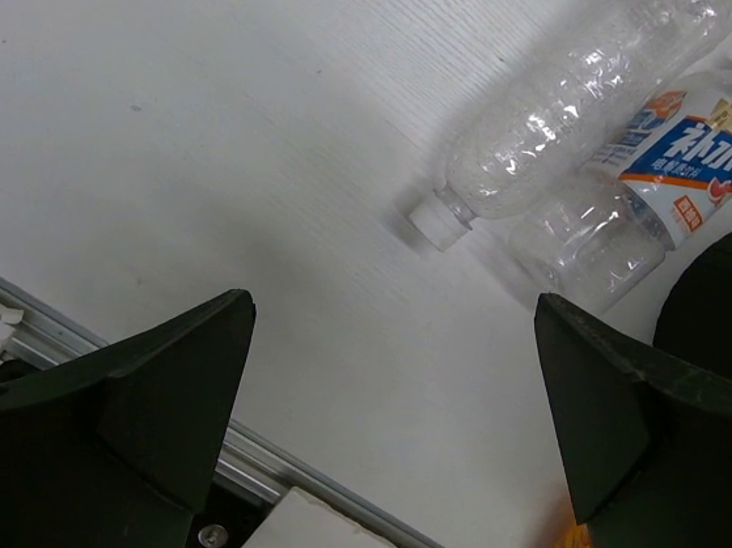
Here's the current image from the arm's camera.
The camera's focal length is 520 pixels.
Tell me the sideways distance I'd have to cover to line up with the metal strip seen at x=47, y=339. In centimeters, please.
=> 22.2 cm to the left.
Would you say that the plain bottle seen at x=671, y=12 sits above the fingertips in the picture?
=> Yes.
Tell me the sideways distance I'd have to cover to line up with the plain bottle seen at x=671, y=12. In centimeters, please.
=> 15.1 cm to the right.
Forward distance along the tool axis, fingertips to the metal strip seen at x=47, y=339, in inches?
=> About 2.9 in, forward only.
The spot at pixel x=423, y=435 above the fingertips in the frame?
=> No.
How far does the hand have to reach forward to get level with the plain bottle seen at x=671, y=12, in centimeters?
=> About 20.3 cm along the axis.
